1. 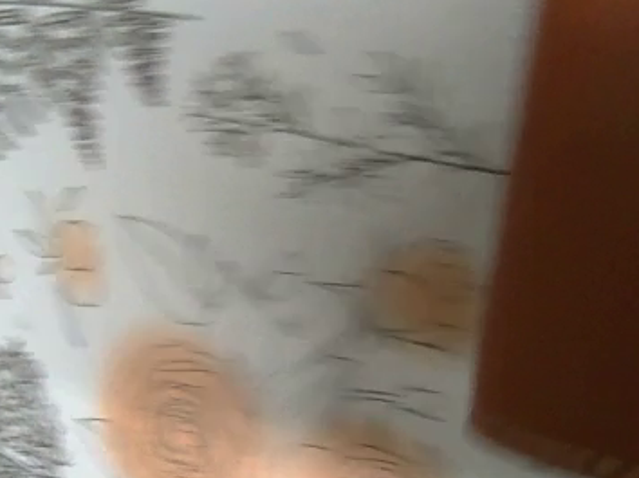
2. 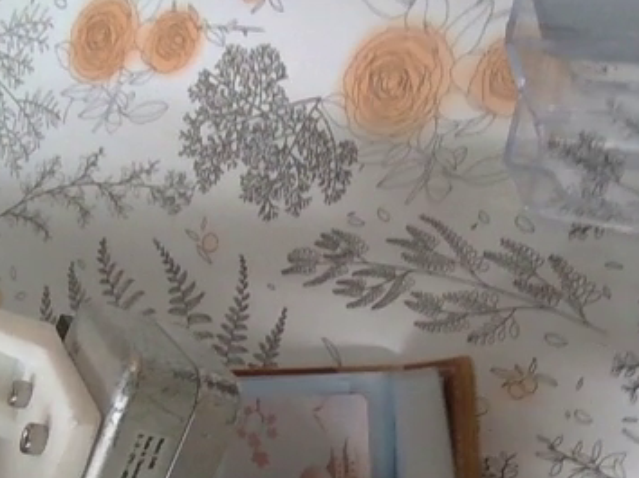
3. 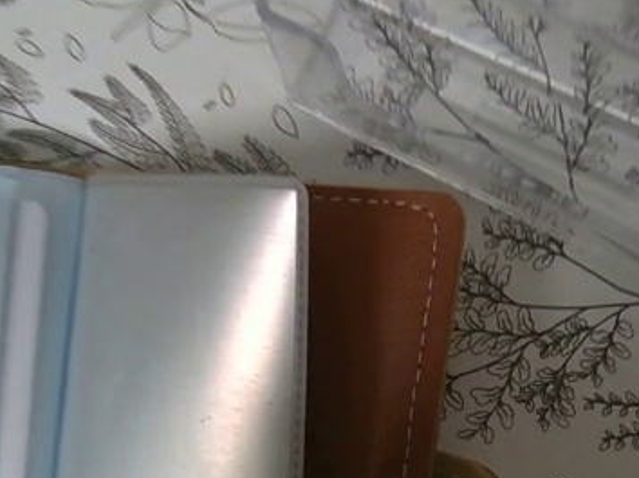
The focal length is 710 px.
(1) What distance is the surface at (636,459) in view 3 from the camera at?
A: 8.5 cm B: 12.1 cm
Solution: B: 12.1 cm
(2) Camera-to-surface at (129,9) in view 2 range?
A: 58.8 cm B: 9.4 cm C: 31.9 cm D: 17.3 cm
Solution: C: 31.9 cm
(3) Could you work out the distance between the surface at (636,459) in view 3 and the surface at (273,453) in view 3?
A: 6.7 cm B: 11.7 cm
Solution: A: 6.7 cm
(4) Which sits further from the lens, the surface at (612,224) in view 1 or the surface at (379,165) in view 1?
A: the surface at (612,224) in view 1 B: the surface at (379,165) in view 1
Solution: B: the surface at (379,165) in view 1
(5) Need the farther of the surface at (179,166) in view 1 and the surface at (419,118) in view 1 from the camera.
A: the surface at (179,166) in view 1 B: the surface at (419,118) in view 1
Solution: A: the surface at (179,166) in view 1
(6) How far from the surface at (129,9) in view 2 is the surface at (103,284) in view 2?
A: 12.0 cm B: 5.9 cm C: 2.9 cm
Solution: A: 12.0 cm
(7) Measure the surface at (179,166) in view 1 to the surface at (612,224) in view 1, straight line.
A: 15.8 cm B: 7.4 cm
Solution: B: 7.4 cm
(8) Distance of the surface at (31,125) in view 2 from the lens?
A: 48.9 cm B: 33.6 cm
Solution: B: 33.6 cm
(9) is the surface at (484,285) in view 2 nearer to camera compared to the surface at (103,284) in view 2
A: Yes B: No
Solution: A: Yes
